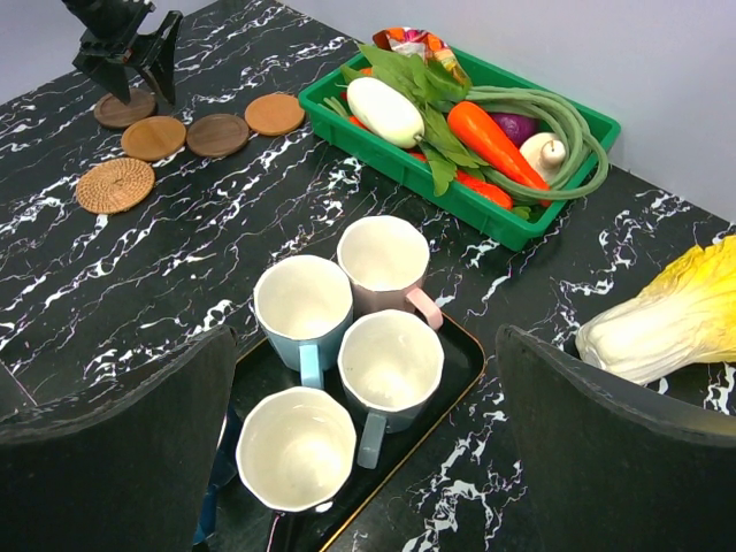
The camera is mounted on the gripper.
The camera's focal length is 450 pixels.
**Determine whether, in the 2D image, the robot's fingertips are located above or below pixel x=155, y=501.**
Above.

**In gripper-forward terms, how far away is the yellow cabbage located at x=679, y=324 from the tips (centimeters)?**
15.5 cm.

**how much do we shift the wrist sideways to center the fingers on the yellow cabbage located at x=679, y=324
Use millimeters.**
Right 289 mm.

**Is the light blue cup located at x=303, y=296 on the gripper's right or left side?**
Left.

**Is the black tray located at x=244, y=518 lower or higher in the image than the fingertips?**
Lower.

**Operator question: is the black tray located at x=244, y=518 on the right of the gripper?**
No.

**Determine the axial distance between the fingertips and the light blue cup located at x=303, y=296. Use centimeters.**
16.9 cm.

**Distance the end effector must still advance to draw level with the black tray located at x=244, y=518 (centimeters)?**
1.2 cm.

